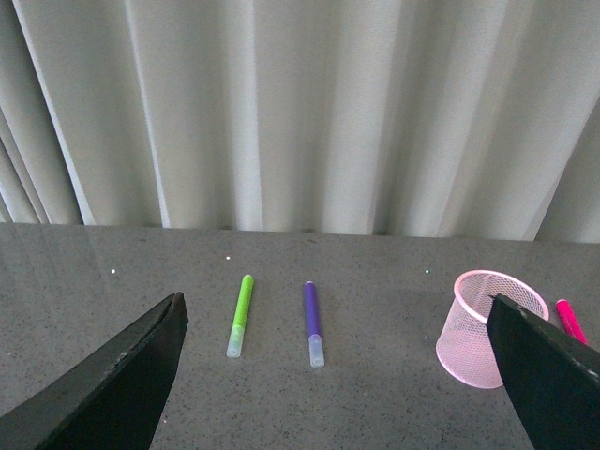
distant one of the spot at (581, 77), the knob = Not in frame
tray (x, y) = No tray in this image
purple pen (x, y) = (313, 322)
depth to the spot at (440, 196) = 62cm
the cup z distance from camera = 38cm
the spot at (414, 273) camera range = 57cm
